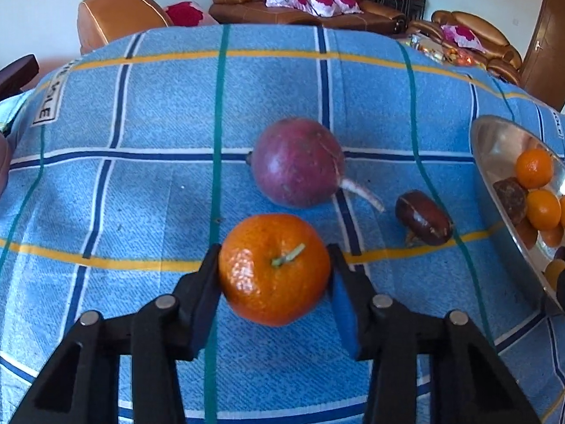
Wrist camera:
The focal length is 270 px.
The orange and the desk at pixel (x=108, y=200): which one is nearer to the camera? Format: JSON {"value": "orange"}
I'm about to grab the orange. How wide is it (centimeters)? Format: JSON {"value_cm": 4.3}
